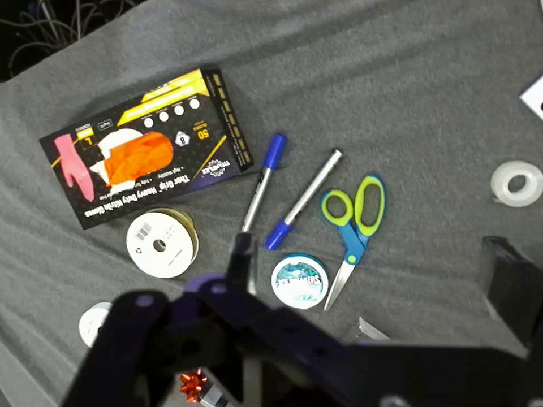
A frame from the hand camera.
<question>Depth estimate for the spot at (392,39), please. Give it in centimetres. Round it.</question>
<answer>48 centimetres</answer>
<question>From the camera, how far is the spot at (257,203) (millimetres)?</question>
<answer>562 millimetres</answer>
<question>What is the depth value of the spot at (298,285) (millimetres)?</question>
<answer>573 millimetres</answer>
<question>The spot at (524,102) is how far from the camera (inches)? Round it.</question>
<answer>18 inches</answer>
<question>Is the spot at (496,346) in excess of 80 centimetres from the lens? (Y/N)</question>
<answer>N</answer>
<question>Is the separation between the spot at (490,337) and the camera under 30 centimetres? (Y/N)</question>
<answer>N</answer>
